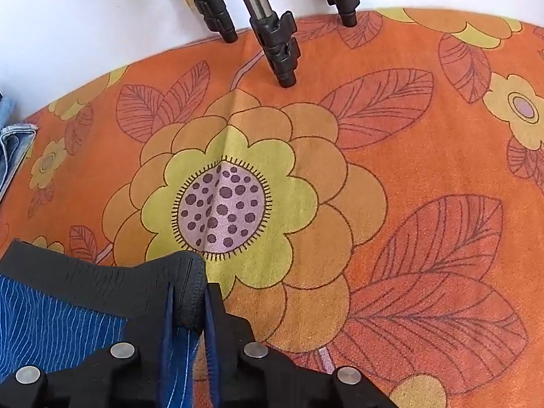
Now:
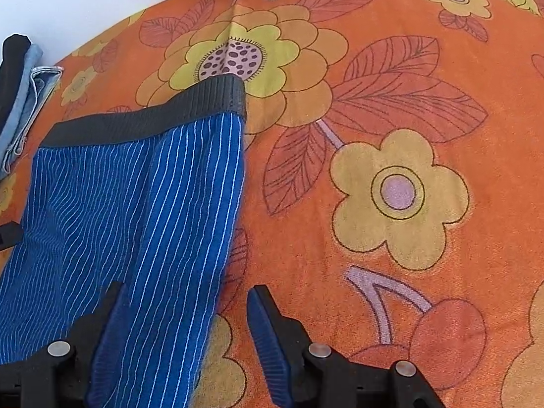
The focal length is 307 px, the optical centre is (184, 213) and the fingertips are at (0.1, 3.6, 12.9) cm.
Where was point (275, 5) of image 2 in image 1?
[290, 100]
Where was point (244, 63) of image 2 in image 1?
[239, 211]
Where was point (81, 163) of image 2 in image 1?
[39, 311]
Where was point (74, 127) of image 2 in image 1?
[32, 255]
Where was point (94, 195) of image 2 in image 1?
[55, 355]
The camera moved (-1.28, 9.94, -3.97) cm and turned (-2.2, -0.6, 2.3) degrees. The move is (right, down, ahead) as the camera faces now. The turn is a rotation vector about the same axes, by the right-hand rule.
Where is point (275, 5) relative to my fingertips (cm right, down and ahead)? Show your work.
Match in image 1: (290, 100)
Lens distortion: too large to triangulate
Depth: about 21.1 cm
Right of the camera: about 7.8 cm
Down from the camera: about -18.0 cm
Offset = (right, down, depth) - fingertips = (7.8, -18.0, 21.1) - (0.1, 3.6, 12.9) = (7.7, -21.6, 8.2) cm
Between the fingers? no
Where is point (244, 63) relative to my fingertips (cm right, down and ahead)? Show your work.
Match in image 1: (239, 211)
Lens distortion: too large to triangulate
Depth: about 19.7 cm
Right of the camera: about 4.3 cm
Down from the camera: about -10.7 cm
Offset = (right, down, depth) - fingertips = (4.3, -10.7, 19.7) - (0.1, 3.6, 12.9) = (4.2, -14.3, 6.8) cm
Between the fingers? no
